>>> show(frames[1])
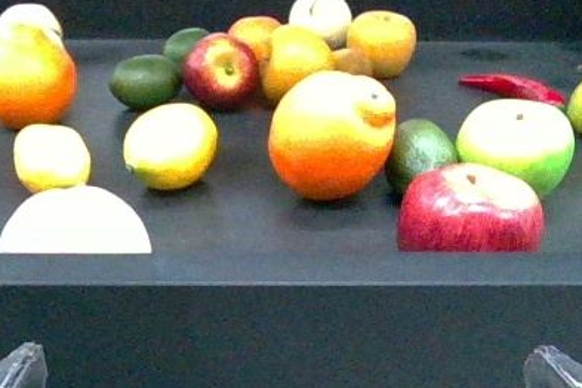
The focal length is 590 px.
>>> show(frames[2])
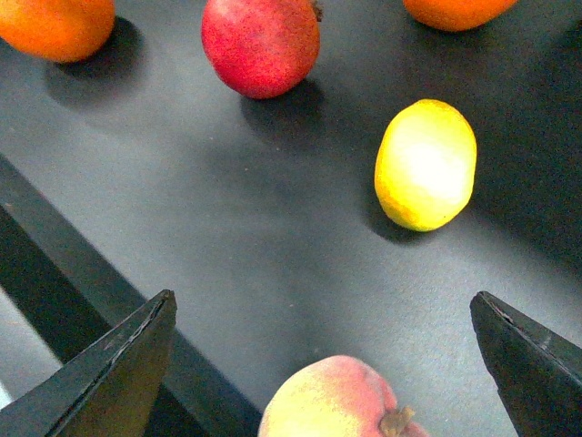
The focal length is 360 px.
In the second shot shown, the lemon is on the right.
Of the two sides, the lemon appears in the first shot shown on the left.
